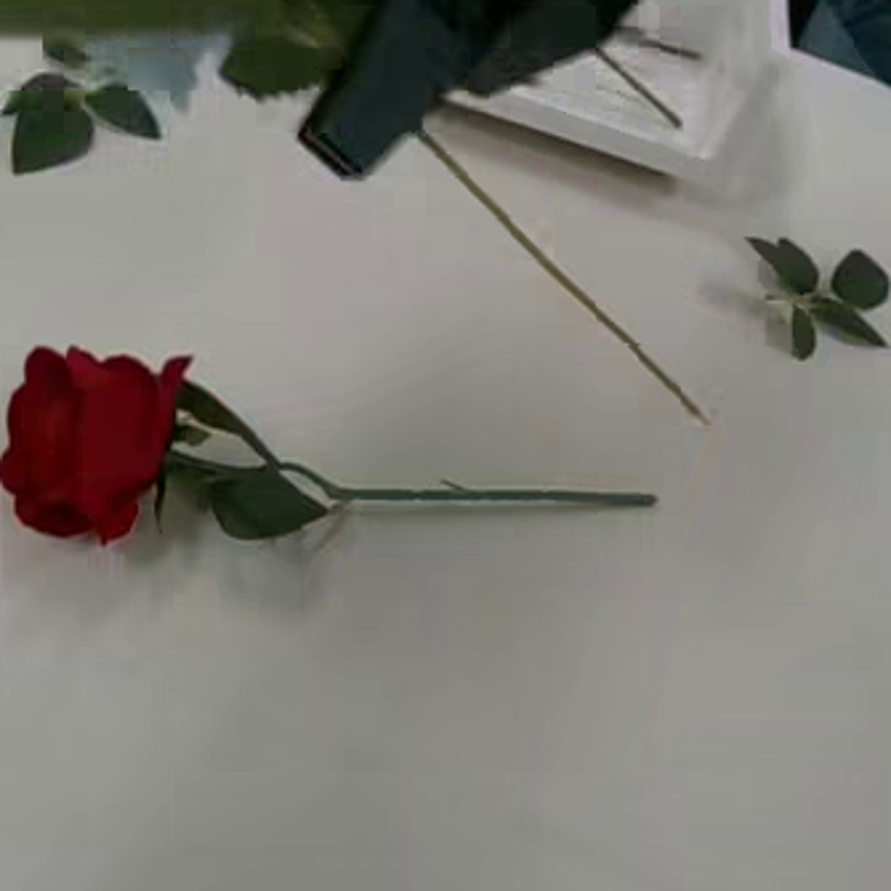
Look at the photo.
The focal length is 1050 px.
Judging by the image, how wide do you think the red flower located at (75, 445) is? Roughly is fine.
7 cm
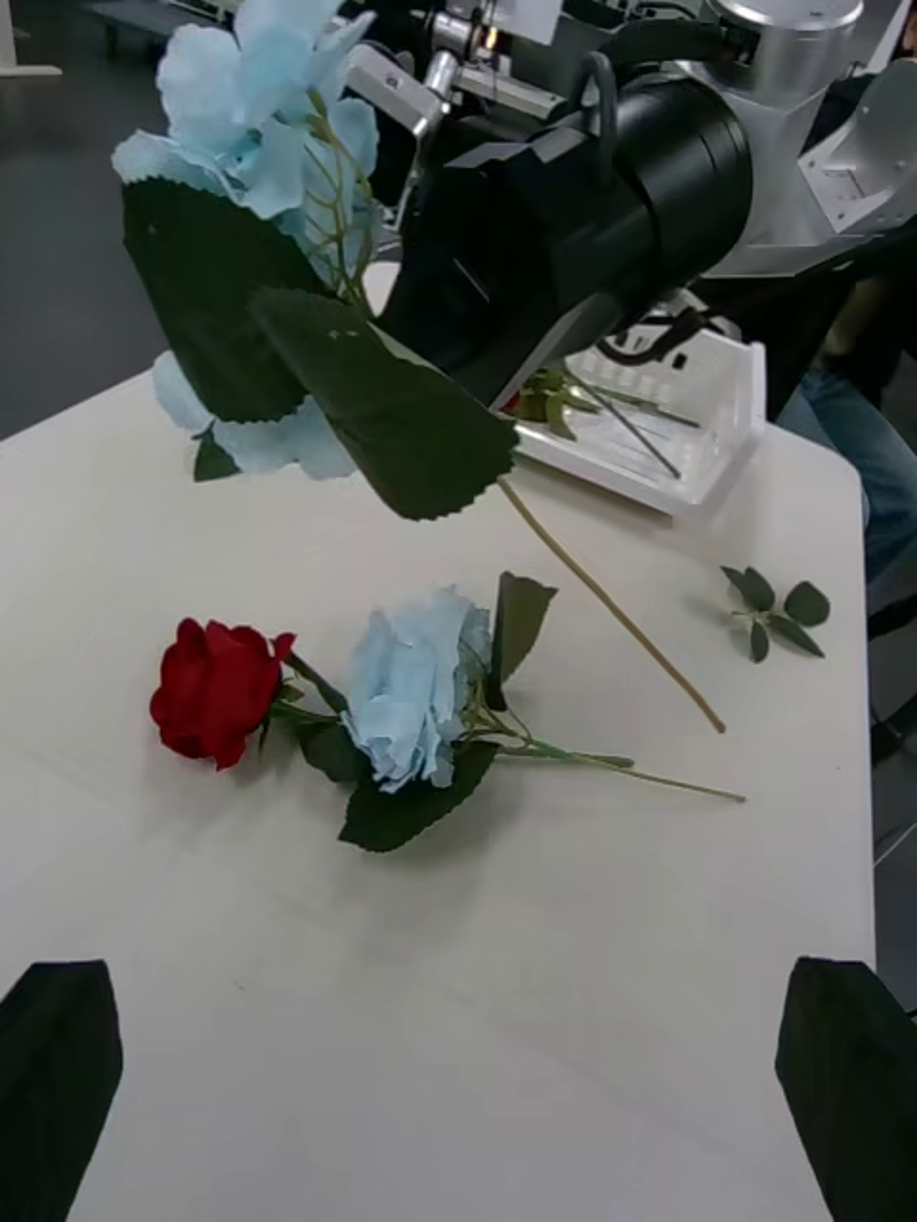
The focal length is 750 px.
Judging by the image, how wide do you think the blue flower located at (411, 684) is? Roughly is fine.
7 cm
